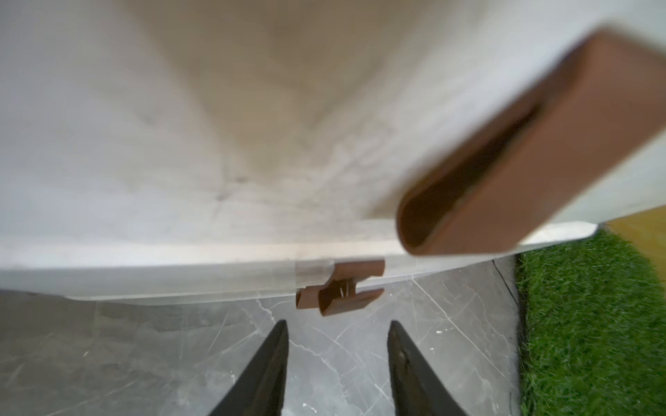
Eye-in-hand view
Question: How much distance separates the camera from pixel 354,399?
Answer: ~19.0 cm.

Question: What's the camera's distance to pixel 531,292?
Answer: ~27.4 cm.

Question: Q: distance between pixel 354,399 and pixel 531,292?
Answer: ~23.7 cm.

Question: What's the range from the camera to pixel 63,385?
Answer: ~14.7 cm.

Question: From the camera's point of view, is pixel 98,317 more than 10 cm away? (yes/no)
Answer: Yes.

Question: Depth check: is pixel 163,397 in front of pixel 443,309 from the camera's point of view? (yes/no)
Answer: Yes.

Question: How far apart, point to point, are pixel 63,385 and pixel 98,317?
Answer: ~3.7 cm.

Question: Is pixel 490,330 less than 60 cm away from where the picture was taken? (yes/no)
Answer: Yes.

